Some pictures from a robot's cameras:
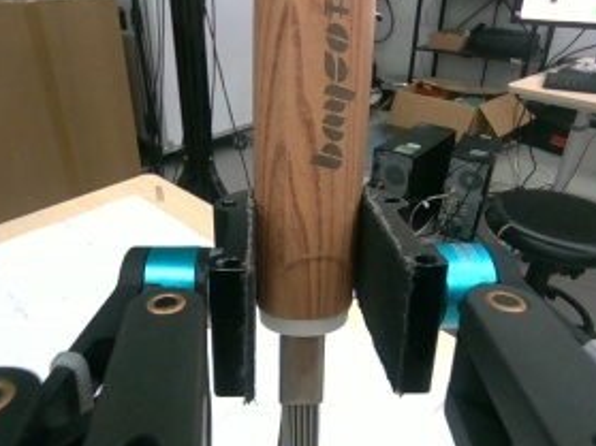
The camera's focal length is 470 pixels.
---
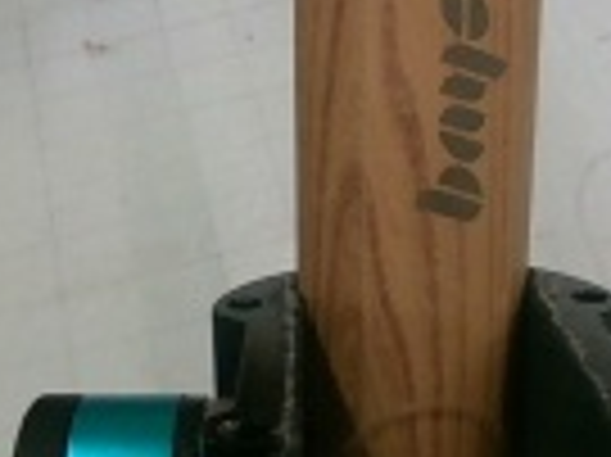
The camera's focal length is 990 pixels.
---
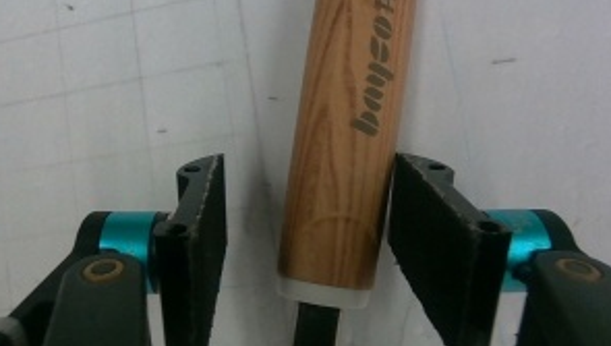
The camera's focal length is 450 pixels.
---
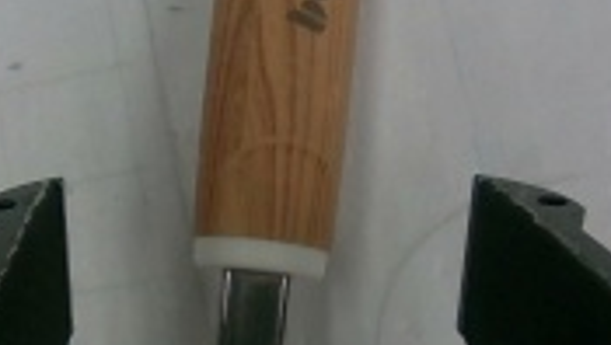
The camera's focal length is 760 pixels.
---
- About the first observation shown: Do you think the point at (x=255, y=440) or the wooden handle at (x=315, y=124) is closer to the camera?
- The wooden handle at (x=315, y=124).
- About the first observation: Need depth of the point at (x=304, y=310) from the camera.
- 96 mm.
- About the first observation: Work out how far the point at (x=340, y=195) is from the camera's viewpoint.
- 93 mm.
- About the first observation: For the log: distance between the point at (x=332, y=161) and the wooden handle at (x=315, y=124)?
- 8 mm.
